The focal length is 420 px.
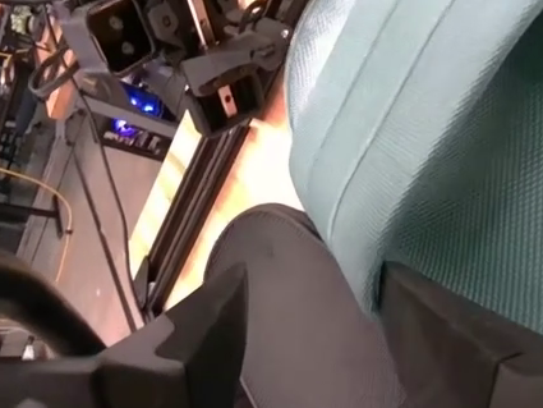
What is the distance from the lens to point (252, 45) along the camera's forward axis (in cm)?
28.0

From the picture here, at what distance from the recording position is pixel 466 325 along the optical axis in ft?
0.22

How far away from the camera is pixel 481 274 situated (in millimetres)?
110

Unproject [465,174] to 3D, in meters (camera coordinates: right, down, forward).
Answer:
(0.055, -0.008, 0.115)

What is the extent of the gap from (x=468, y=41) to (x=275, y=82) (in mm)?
413

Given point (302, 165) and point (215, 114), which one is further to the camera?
point (215, 114)

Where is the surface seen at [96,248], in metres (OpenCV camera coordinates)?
(-1.393, 0.357, 3.304)

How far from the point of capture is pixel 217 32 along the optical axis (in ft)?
0.97

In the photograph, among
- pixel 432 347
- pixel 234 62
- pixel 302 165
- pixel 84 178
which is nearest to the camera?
pixel 432 347

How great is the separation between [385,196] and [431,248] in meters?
0.03

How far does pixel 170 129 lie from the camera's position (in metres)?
2.05

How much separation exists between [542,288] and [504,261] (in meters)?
0.01

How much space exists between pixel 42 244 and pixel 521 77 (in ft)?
16.84

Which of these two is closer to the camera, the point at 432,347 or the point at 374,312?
the point at 432,347

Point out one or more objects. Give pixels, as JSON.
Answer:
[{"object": "black slide", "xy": [300, 308]}]

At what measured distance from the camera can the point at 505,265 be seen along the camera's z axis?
0.11 meters

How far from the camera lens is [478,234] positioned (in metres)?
0.11

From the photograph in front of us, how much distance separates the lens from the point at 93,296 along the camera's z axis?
124.51 inches
